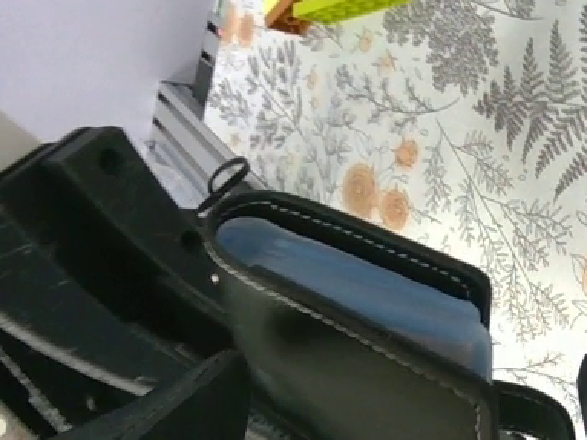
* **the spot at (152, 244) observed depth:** 200 mm
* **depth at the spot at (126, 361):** 180 mm
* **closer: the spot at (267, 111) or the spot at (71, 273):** the spot at (71, 273)
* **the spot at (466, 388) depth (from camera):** 120 mm
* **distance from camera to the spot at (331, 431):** 161 mm
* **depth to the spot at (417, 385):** 127 mm
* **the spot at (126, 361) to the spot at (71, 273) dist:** 36 mm
